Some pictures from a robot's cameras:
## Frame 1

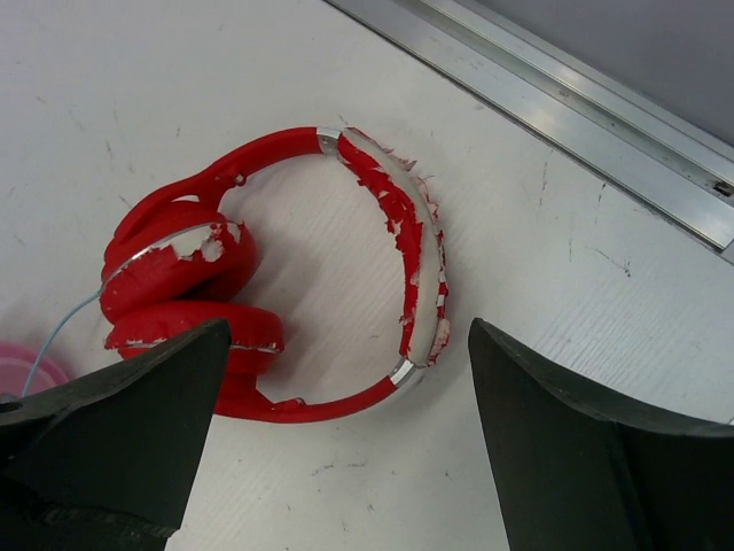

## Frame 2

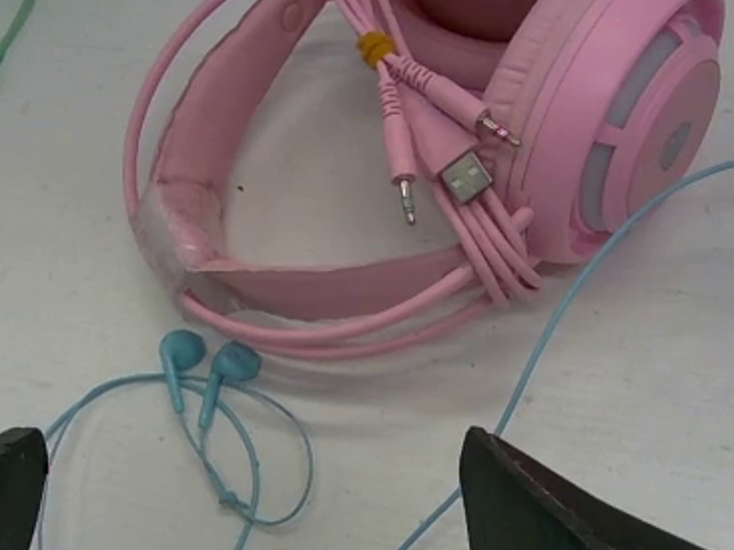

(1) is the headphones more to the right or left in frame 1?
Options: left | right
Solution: left
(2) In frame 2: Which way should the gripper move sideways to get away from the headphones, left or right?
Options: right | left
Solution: left
